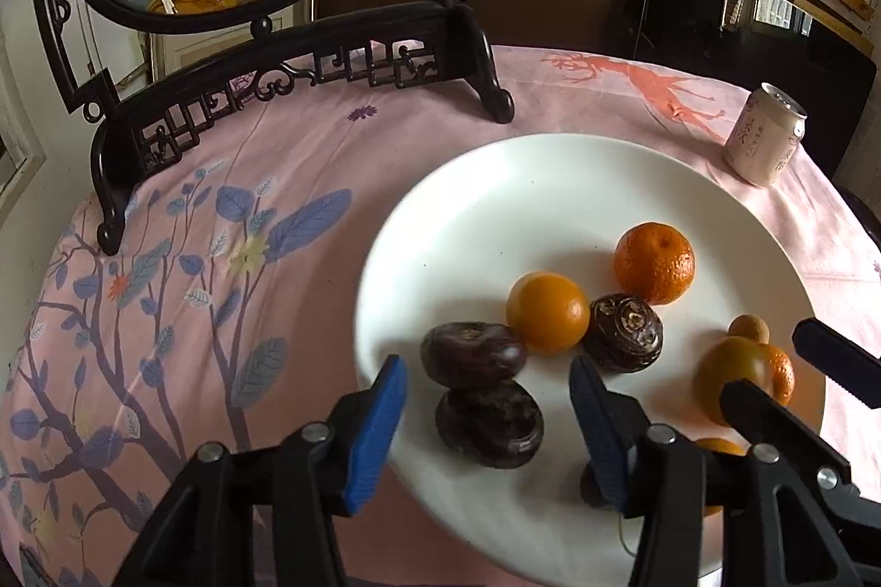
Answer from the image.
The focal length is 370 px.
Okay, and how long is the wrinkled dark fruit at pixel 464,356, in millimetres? 41 mm
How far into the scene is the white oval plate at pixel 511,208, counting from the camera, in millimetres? 220 mm
